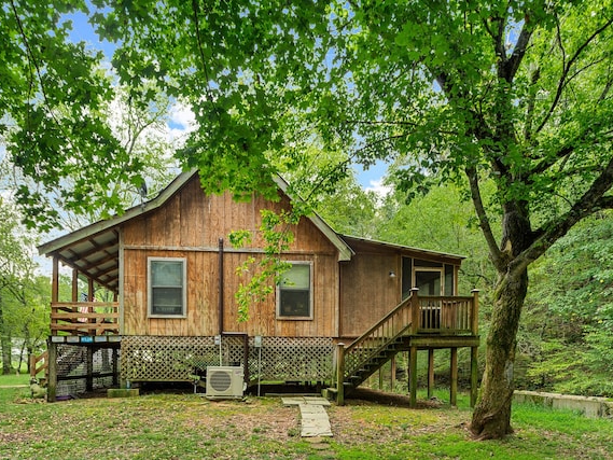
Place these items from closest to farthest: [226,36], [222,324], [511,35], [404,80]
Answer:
[226,36] → [404,80] → [511,35] → [222,324]

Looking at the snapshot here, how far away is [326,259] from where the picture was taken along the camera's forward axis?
1239 centimetres

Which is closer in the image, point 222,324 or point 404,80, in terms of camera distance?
point 404,80

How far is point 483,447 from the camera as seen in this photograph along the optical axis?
22.2ft

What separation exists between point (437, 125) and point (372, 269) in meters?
7.93

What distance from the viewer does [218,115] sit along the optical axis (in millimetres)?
4446

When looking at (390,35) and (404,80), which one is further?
(404,80)

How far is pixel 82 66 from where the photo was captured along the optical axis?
460 cm

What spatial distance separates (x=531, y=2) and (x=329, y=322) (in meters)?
9.30

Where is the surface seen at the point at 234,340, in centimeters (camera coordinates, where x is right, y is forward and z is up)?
(-204, 1174, -312)

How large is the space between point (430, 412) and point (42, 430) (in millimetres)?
7931

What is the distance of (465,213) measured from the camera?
18.6 m

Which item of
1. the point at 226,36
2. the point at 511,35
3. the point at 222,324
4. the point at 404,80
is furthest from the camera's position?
the point at 222,324

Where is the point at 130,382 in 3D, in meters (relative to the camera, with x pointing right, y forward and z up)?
(-5.01, 11.81, -4.36)

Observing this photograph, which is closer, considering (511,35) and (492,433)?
(492,433)

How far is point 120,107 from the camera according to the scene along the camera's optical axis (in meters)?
23.0

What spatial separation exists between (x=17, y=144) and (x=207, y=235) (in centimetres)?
722

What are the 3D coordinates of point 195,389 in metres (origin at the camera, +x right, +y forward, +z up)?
(-3.05, 11.41, -4.38)

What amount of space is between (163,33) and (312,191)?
12.6 feet

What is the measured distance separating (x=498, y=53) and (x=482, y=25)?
0.61m

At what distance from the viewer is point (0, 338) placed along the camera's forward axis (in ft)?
73.6

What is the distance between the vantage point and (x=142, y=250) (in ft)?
37.8

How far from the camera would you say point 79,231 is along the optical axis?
10.8m
